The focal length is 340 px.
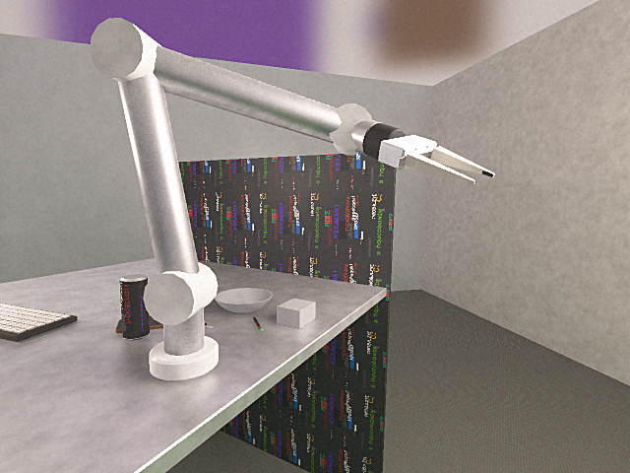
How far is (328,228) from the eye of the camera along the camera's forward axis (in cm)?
127.9

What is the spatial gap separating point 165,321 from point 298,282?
707mm

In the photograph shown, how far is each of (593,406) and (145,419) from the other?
2.427 metres

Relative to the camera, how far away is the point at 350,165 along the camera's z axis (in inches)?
47.70

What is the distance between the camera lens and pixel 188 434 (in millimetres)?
445

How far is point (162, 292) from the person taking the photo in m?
0.560

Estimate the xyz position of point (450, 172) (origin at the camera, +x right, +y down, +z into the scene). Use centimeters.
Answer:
(21.1, -9.9, 52.9)

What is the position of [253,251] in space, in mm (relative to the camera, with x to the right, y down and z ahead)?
(-266, 66, 1465)

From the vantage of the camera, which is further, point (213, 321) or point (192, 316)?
point (213, 321)

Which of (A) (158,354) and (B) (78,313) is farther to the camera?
(B) (78,313)

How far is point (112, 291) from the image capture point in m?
1.089

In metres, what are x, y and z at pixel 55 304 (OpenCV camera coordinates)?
(-0.729, 0.190, 0.954)

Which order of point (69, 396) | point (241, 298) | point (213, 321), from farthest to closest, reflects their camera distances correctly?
point (241, 298)
point (213, 321)
point (69, 396)

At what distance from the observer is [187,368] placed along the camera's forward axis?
22.36 inches

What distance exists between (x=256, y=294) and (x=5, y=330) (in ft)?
1.848

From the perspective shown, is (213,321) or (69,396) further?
(213,321)

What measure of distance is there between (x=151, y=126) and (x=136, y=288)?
347mm

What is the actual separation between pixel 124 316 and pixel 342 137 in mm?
587

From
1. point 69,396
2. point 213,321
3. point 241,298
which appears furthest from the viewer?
point 241,298

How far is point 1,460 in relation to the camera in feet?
1.294

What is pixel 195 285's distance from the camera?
0.570m

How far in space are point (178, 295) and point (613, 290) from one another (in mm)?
2760

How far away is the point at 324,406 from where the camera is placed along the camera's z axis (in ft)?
4.463
